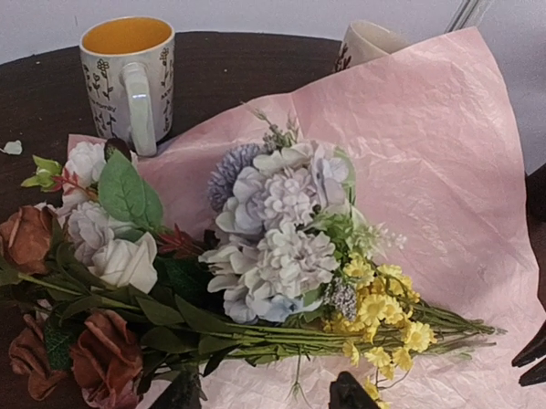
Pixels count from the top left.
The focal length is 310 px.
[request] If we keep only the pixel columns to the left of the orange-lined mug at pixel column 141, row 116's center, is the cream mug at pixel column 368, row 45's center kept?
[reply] No.
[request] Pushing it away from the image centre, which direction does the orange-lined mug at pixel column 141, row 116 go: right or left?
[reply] Left.
